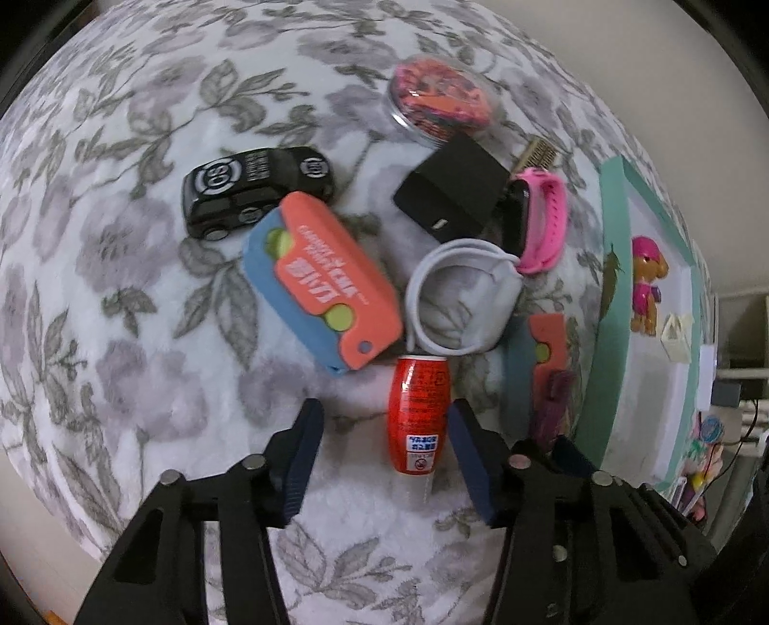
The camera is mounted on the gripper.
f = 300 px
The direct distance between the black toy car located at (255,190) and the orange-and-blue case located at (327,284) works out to 5 centimetres.
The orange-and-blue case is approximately 4 centimetres in width.
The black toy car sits 10 centimetres from the camera.
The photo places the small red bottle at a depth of 12 centimetres.
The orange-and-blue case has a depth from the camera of 11 centimetres.
